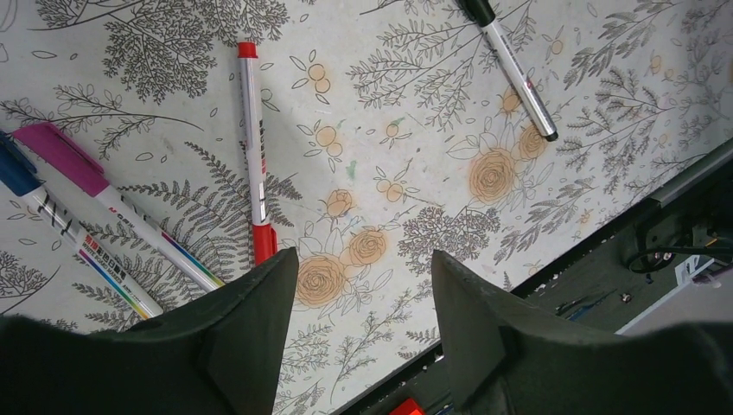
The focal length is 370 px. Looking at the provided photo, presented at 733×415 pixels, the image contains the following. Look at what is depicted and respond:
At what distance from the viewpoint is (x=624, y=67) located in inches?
11.01

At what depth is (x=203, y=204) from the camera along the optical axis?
216 mm

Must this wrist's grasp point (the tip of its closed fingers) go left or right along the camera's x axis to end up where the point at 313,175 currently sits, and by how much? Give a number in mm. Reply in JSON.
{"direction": "left", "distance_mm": 32}

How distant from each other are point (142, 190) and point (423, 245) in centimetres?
18.4

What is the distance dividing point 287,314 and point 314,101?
0.431 ft

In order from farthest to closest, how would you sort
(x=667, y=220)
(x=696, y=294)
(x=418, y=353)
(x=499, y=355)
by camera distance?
(x=696, y=294)
(x=667, y=220)
(x=418, y=353)
(x=499, y=355)

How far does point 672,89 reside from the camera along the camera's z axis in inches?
11.91

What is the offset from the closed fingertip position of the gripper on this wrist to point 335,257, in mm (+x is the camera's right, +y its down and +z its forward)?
(-20, 13, 106)

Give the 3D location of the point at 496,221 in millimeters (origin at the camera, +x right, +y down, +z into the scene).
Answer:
(100, 8, 290)

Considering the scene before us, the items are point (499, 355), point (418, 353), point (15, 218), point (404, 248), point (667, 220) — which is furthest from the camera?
point (667, 220)

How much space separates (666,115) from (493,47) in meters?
0.19

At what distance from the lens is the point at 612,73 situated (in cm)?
27.8

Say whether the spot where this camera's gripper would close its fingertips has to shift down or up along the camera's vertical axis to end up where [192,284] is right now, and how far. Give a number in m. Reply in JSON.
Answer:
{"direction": "down", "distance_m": 0.027}

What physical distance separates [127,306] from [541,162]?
11.82 inches

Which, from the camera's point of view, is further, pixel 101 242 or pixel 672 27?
pixel 672 27

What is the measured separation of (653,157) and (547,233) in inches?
4.71

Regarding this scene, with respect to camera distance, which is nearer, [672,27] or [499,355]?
[499,355]

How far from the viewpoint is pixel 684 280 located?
394 mm

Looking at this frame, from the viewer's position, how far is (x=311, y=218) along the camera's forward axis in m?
0.24

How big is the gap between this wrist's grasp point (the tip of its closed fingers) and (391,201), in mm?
110

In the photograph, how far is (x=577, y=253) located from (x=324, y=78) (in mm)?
271

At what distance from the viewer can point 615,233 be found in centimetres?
33.8

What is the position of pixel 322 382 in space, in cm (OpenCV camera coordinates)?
(-3.5, 13.3, 28.8)

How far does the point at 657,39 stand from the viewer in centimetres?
28.0

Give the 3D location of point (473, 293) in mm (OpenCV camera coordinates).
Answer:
(27, 21, 96)

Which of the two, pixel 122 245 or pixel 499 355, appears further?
pixel 122 245

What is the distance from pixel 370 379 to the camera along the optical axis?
0.994ft
